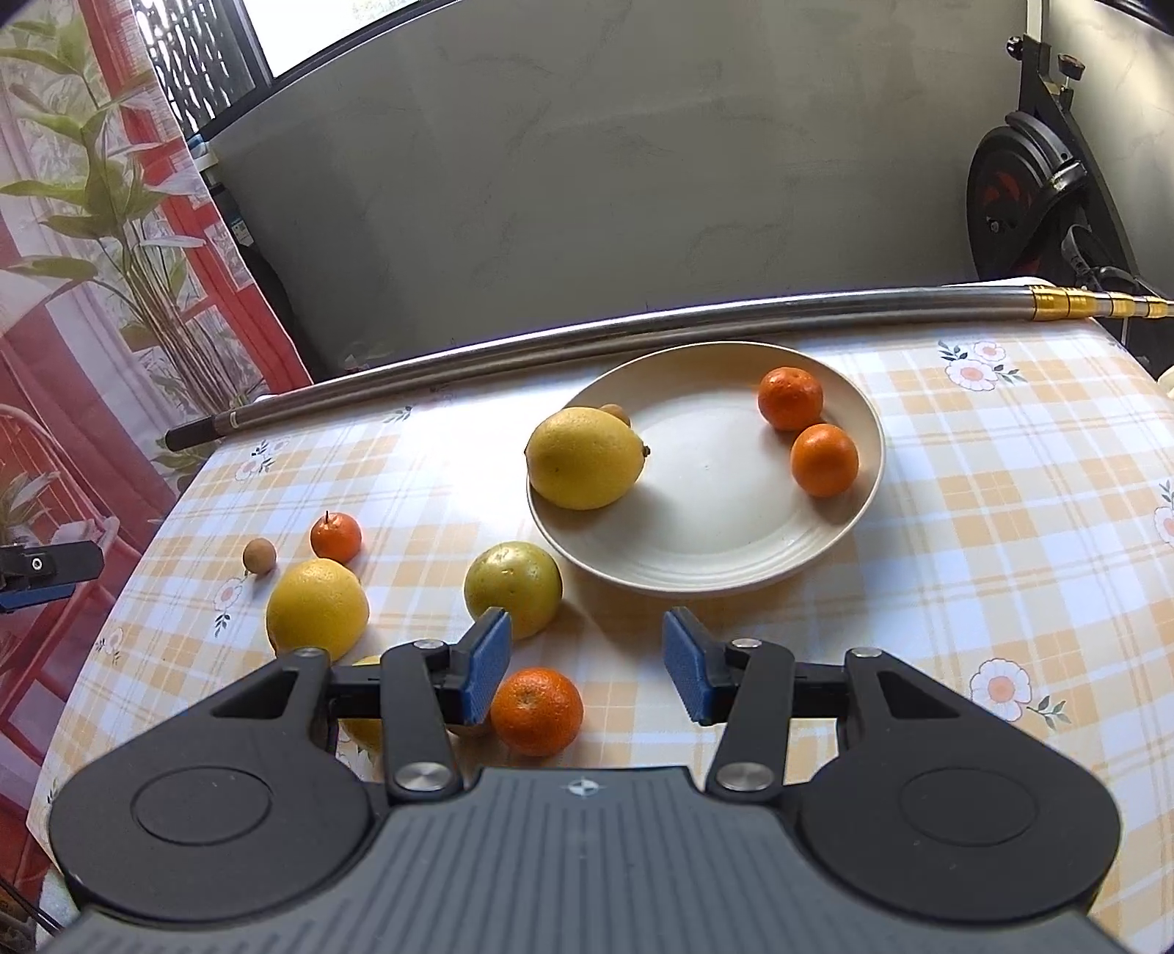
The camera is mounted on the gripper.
i need the depth for the large yellow lemon
Tell me briefly. It's 27.3 centimeters away.
The long metal pole — depth? Tell me briefly. 41.7 centimeters.
What would you say the width of the large yellow lemon is? Tell me briefly. 5.7 centimeters or so.
Of the small brown longan-like fruit and the yellow-green citrus located at x=513, y=590, which is a longer way from the camera? Tell me briefly. The small brown longan-like fruit is deeper.
Looking at this photo, what's the depth of the bigger yellow citrus located at x=317, y=607? Tell me briefly. It's 25.4 centimeters away.
In this picture, how far from the camera is the stemmed mandarin? Tell me briefly. I'd estimate 32.3 centimeters.
Guess how far the checked tablecloth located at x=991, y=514 is from the lens. Tell me briefly. Somewhere near 22.6 centimeters.
